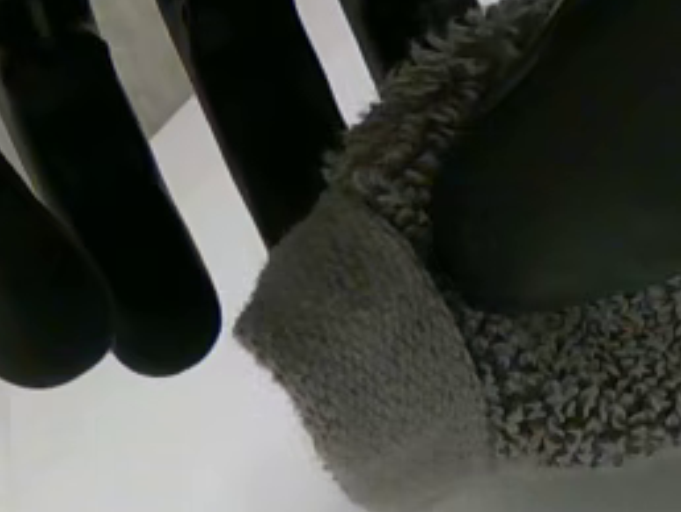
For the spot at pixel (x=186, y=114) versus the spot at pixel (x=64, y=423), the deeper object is the spot at pixel (x=186, y=114).
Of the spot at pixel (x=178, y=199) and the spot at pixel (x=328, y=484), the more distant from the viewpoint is the spot at pixel (x=178, y=199).
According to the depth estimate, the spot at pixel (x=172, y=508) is 13.5 inches from the camera.
